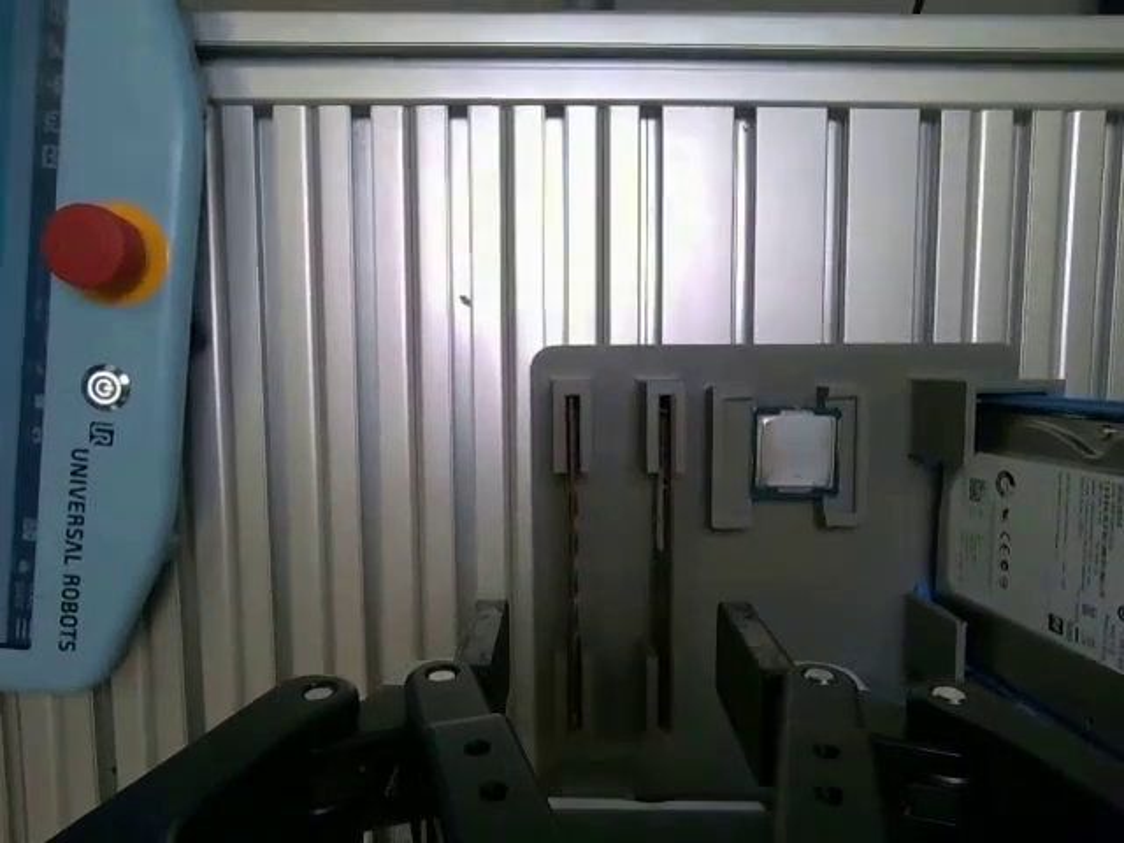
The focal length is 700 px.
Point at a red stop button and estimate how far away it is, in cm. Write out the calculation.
Pixel: (92, 246)
Edges: (93, 204), (93, 290)
Size in pixels = 290 - 204 = 86 px
Actual size ~ 2.9 cm
Depth = focal length * actual size / size in pixels = 700 * 2.9 / 86 = 23.6 cm
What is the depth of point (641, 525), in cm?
29.0
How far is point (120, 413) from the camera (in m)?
0.26
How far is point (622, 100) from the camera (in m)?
0.28
